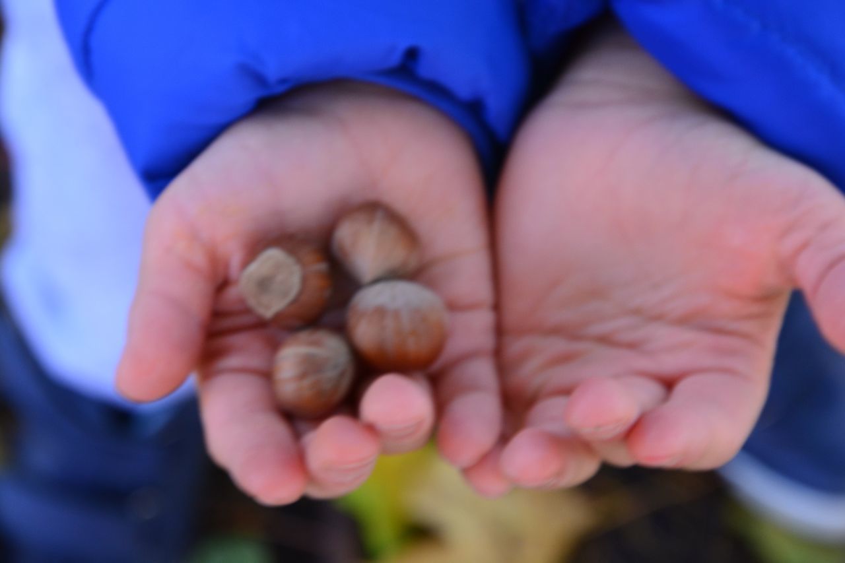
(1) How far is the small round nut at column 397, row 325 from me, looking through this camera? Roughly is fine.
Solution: About 9 in
